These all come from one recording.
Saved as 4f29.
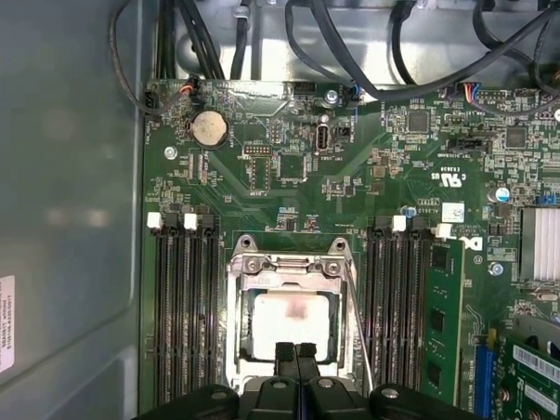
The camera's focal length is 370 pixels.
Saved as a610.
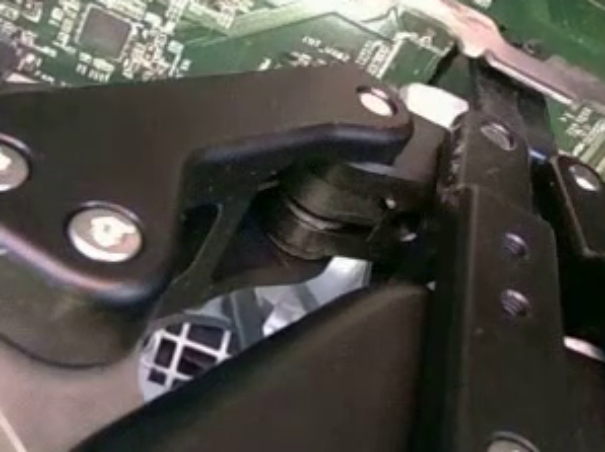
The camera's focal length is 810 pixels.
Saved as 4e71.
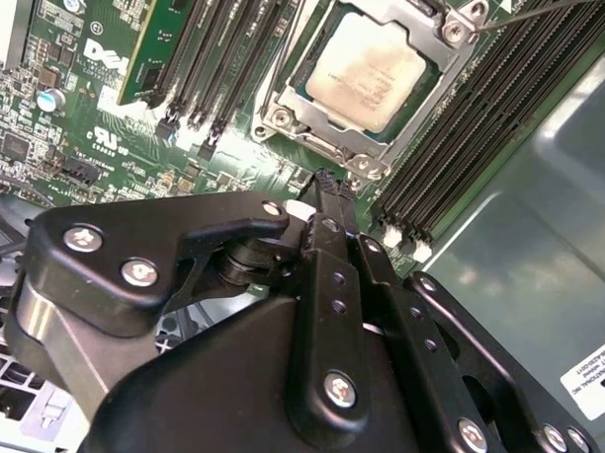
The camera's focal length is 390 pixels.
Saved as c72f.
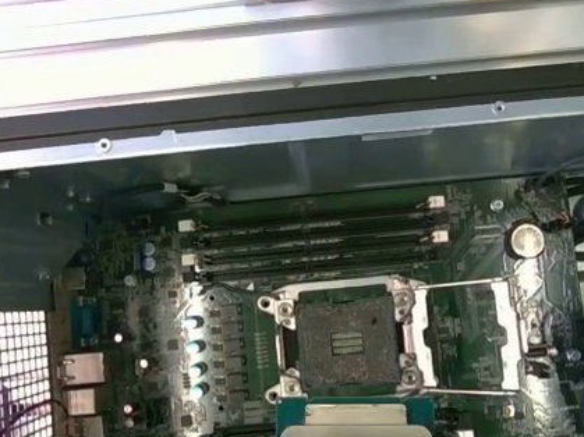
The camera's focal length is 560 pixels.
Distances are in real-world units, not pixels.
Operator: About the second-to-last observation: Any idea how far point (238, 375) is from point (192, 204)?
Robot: 46 millimeters
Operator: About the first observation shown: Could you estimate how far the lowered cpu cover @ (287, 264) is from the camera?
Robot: That's 213 millimeters.
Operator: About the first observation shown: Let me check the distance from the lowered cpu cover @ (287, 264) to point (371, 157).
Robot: Somewhere around 80 millimeters.
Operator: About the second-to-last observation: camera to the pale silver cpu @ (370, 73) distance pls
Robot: The depth is 171 millimeters.
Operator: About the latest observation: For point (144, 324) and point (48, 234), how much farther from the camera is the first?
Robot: Roughly 70 millimeters.
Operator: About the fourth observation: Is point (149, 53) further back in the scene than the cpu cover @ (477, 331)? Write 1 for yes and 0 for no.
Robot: 1
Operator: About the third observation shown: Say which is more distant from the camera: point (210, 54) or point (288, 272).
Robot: I think point (210, 54).
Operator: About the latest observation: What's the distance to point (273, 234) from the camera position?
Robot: Close to 338 millimeters.
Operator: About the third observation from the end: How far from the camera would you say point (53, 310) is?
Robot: Close to 70 millimeters.
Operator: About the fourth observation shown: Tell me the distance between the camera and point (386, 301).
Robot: Roughly 326 millimeters from the viewpoint.
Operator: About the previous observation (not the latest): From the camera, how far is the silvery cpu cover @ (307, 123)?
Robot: 182 millimeters or so.
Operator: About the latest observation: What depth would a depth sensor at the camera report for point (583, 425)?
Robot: Maybe 305 millimeters.
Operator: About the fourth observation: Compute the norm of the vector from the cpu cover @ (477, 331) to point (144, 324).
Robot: Straight line: 201 millimeters.
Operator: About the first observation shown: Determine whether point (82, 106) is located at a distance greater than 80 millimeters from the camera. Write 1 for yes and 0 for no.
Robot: 1
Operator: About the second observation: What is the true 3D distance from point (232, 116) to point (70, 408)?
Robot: Around 39 millimeters, point to point.
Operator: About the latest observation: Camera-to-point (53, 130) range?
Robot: It's roughly 200 millimeters from the lens.
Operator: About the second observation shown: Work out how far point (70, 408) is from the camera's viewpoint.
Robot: The camera is 70 millimeters from point (70, 408).
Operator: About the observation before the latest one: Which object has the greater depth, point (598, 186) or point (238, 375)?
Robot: Probably point (598, 186).
